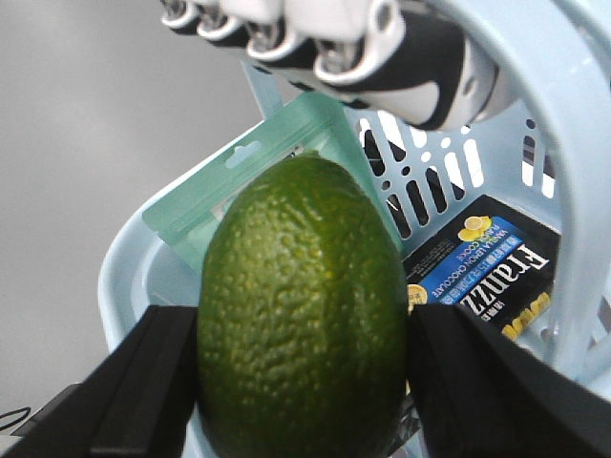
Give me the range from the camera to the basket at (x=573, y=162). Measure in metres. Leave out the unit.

0.096

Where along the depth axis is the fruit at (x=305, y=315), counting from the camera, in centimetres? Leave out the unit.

10.2

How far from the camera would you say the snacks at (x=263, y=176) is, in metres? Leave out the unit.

0.133

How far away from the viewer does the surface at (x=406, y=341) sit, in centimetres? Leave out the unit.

11.5

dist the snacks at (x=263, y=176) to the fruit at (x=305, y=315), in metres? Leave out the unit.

0.046

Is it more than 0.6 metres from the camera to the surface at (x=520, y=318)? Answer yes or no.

No.

